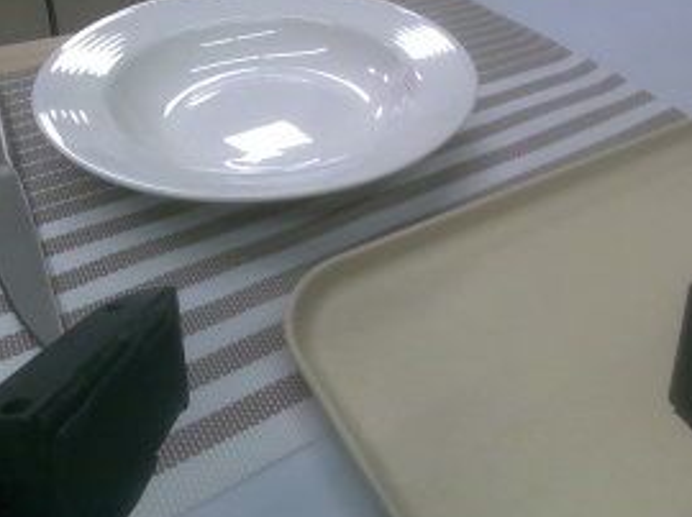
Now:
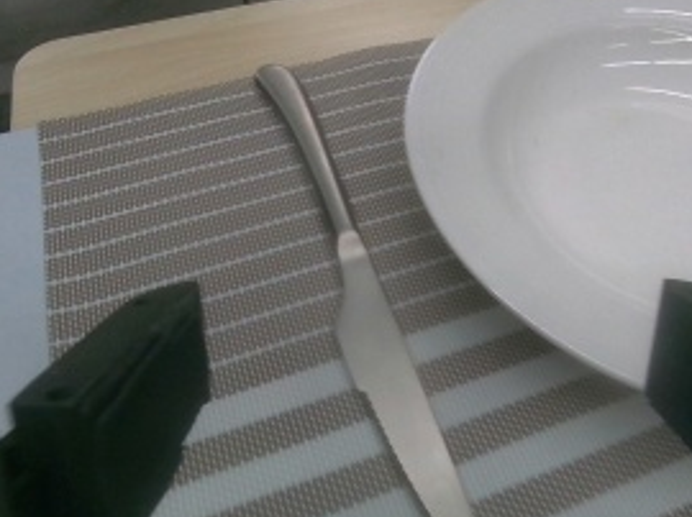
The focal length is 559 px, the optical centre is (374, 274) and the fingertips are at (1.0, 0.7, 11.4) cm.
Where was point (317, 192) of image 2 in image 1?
out of view
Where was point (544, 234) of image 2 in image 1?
[166, 144]
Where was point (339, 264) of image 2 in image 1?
out of view
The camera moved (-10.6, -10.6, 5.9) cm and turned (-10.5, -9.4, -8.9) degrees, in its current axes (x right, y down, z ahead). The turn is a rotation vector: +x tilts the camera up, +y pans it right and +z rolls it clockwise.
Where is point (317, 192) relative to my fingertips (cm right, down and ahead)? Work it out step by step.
Match in image 1: out of view, so can't triangulate
Depth: about 22.4 cm
Right of the camera = (x - centre x) * depth / focal length = (317 - 374) * 22.4 / 559 = -2.3 cm
Down from the camera = (y - centre y) * depth / focal length = (192 - 274) * 22.4 / 559 = -3.3 cm
From the fingertips = (right, down, depth) - fingertips = (-2.3, -3.3, 22.4) - (1.0, 0.7, 11.4) = (-3.3, -4.0, 11.0) cm
Between the fingers? no
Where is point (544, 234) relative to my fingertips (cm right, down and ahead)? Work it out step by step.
Match in image 1: (166, 144)
Lens distortion: small
With the camera's turn undone = (166, 144) rotated by (10.5, 9.4, 8.9) degrees = (286, 14)
Shift in x = 286 - 544 = -258 px
Pixels from centre = 286 - 374 = -88 px
Depth = (focal length * move right - pixels from centre * move ahead) / shift = (559 * (-10.6) - (-88) * 5.9) / (-258) = (-5925.4 - (-519.2)) / (-258) = -5406.2 / (-258) = 21.0 cm
Right of the camera = (x - centre x) * depth / focal length = (544 - 374) * 21.0 / 559 = 6.4 cm
Down from the camera = (y - centre y) * depth / focal length = (234 - 274) * 21.0 / 559 = -1.5 cm
From the fingertips = (right, down, depth) - fingertips = (6.4, -1.5, 21.0) - (1.0, 0.7, 11.4) = (5.4, -2.2, 9.6) cm
Between the fingers? no
